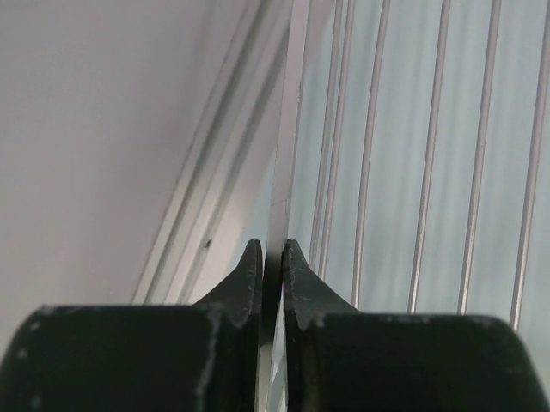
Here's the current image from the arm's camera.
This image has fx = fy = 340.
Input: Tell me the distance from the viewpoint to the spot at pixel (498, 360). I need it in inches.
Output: It's 1.2 in away.
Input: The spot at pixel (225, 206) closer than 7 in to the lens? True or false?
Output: false
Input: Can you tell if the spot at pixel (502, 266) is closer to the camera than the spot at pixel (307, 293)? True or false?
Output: false
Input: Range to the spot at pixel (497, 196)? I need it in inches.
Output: 7.9 in from the camera.
